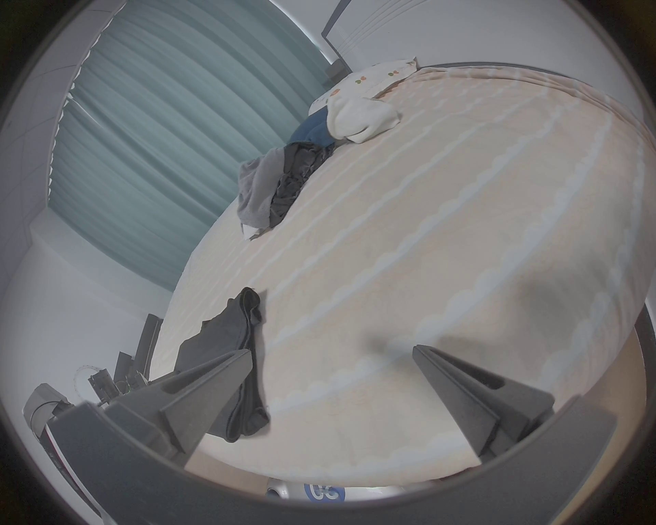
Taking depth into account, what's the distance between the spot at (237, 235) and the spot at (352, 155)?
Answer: 453 mm.
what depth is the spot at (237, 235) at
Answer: 574 mm.
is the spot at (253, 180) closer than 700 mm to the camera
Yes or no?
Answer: Yes.
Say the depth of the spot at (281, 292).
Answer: 251 mm.
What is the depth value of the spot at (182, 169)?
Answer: 1189 mm.
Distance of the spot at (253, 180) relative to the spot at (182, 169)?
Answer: 1546 mm.
